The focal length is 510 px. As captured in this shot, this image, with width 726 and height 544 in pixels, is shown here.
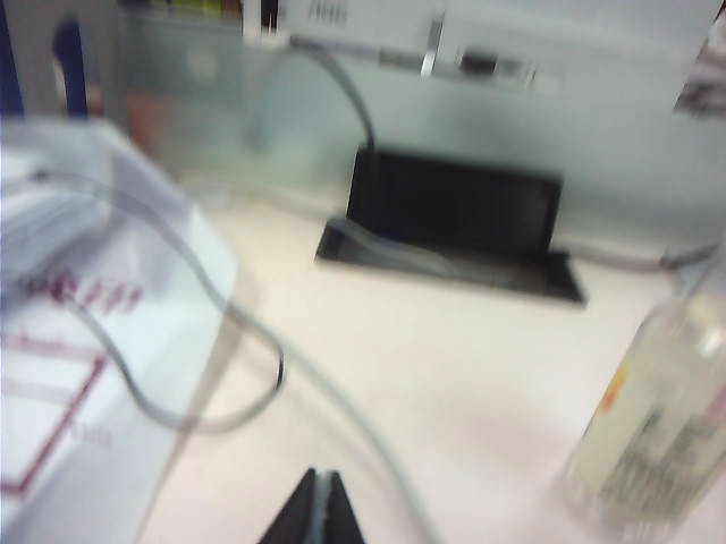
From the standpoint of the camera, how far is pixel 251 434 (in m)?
0.311

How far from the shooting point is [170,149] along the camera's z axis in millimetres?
607

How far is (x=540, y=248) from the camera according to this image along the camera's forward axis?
1.874ft

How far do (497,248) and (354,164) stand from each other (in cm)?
18.4

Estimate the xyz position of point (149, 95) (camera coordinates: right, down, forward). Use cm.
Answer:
(-24.8, -19.7, 57.4)

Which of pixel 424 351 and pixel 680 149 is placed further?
pixel 680 149

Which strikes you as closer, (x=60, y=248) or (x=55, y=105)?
(x=60, y=248)

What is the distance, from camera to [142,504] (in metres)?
0.261

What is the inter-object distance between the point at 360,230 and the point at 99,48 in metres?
0.322

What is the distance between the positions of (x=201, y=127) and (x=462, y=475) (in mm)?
472

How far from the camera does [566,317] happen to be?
0.468 meters

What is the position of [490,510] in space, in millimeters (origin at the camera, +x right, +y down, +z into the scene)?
(66, 132, 288)

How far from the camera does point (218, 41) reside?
535mm

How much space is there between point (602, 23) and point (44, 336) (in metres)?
0.653

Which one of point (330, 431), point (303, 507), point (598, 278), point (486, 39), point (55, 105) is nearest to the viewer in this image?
point (303, 507)

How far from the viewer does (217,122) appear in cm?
58.3

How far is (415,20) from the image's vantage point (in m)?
0.682

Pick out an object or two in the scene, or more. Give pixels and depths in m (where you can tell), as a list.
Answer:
- bottle [658,430]: 0.239 m
- grey cable [351,406]
- black stand [454,217]: 0.567 m
